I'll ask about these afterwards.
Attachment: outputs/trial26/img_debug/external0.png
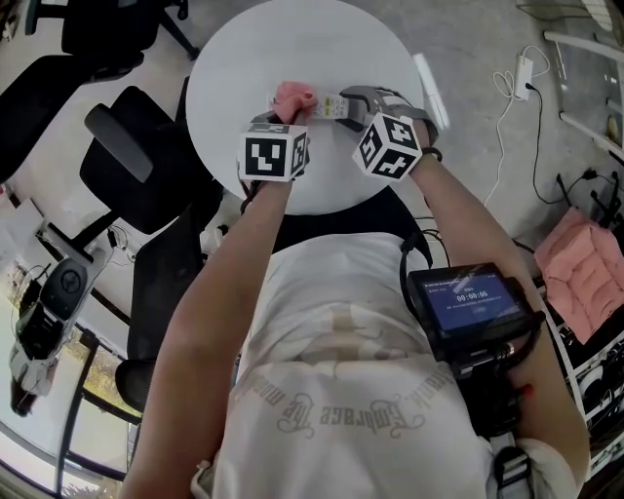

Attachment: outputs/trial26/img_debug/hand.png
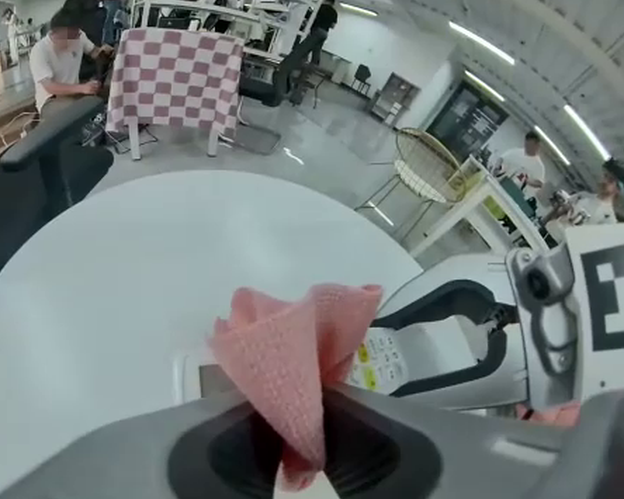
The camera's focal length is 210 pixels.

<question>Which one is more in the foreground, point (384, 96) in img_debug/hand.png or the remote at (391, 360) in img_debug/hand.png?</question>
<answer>The remote at (391, 360) in img_debug/hand.png is in front.</answer>
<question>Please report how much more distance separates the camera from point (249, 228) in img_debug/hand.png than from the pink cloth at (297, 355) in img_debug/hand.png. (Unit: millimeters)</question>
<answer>Around 135mm deeper.</answer>
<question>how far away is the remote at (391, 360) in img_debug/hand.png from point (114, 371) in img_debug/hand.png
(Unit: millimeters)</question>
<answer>About 182mm, straight-line.</answer>
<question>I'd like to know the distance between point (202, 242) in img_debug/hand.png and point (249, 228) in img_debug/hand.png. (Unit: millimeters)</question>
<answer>Close to 47mm.</answer>
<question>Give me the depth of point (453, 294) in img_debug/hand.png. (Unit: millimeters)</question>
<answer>Roughly 140mm.</answer>
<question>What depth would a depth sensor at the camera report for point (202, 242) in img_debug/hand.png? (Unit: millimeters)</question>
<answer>167mm, roughly.</answer>
